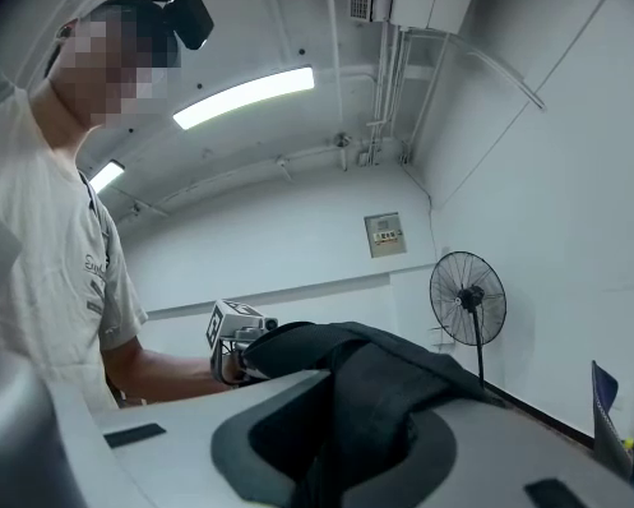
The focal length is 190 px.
Tell me the distance from the viewpoint to pixel (x=366, y=149). Round it. Tell me briefly. -> Measured from the camera, pixel (x=366, y=149) is 2.4 metres away.
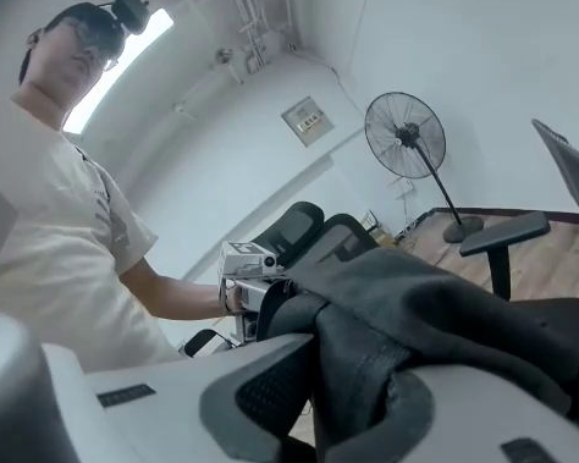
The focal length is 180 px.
Tell me the distance from the viewpoint to pixel (x=356, y=182). Round it. Tell me briefly. -> Measured from the camera, pixel (x=356, y=182) is 2.2 metres away.
